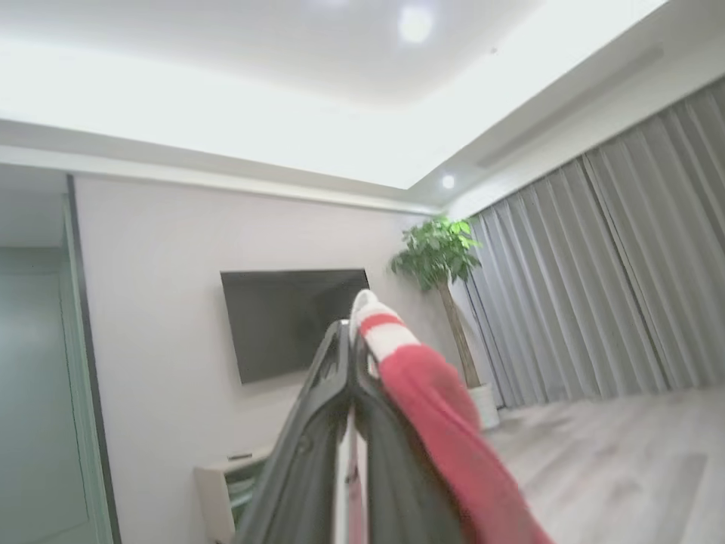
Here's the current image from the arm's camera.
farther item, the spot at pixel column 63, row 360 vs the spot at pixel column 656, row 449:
spot at pixel column 63, row 360
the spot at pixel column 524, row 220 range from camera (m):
3.51
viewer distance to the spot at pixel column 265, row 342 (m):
2.35
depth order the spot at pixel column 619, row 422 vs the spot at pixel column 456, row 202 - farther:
spot at pixel column 456, row 202
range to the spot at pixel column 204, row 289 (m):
2.33
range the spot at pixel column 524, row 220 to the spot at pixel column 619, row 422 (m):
1.85
